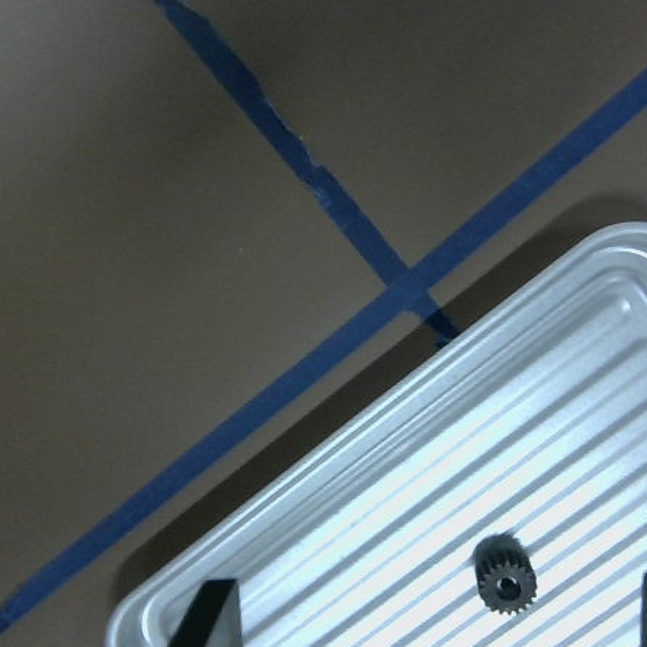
- Tell me how the hand must move, in its own frame, to be at the ribbed metal tray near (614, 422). Measure in millimetres.
- right by 69 millimeters, up by 25 millimeters, forward by 85 millimeters
